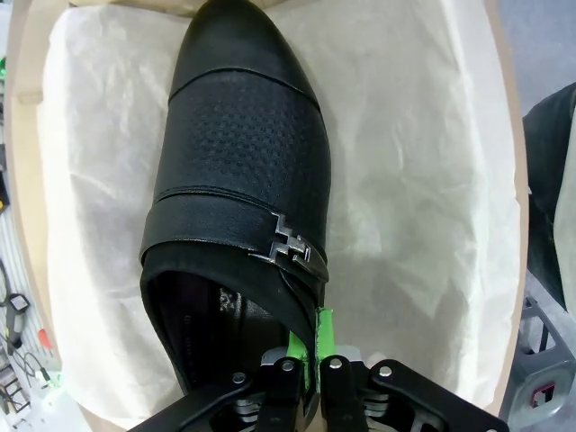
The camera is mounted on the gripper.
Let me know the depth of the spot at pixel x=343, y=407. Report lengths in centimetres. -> approximately 7.8 centimetres
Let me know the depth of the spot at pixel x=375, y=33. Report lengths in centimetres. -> approximately 18.8 centimetres
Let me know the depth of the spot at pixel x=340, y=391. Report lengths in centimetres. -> approximately 8.5 centimetres
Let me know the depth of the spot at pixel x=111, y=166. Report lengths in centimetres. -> approximately 17.5 centimetres
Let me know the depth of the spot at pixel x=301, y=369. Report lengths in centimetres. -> approximately 9.7 centimetres
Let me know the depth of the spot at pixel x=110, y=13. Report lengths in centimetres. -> approximately 15.4 centimetres
